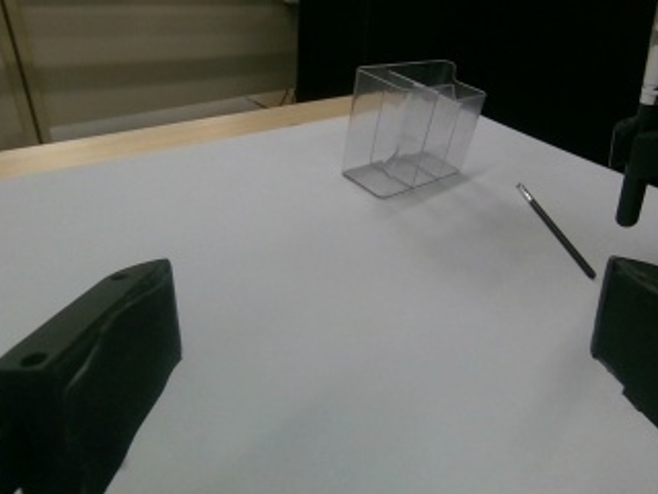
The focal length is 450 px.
Which is closer: the spot at pixel x=85, y=46, the spot at pixel x=393, y=295? Reply in plain English. The spot at pixel x=393, y=295 is the nearer one.
Calculate the distance from the spot at pixel x=297, y=457 to the pencil at x=556, y=229. Reply in plain English. It comes to 31.0 cm.
What's the depth of the pencil at x=556, y=229 in this frame? Reply in plain English. Estimated at 39.3 cm.
Which is further into the scene, the spot at pixel x=64, y=157 or the spot at pixel x=251, y=130? Reply in plain English. The spot at pixel x=251, y=130 sits farther back.
I'm trying to tell which is farther from the camera, the spot at pixel x=297, y=457 or the spot at pixel x=103, y=355. Reply in plain English. The spot at pixel x=297, y=457 is the more distant one.
How distant is the spot at pixel x=638, y=202 from the spot at pixel x=64, y=157? Reply in plain English. It comes to 46.9 cm.
